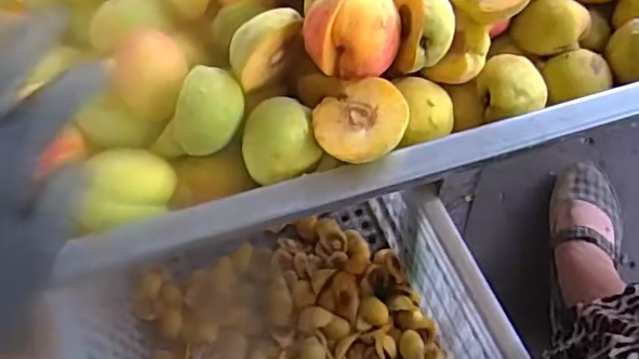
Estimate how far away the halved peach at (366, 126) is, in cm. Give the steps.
Edges: (311, 118), (409, 118)
Real size ~ 6.2 cm
Apparent size = 409 - 311 = 98 px
Focal length ~ 620 px
Distance = focal length * real size / apparent size = 620 * 6.2 / 98 = 39.2 cm
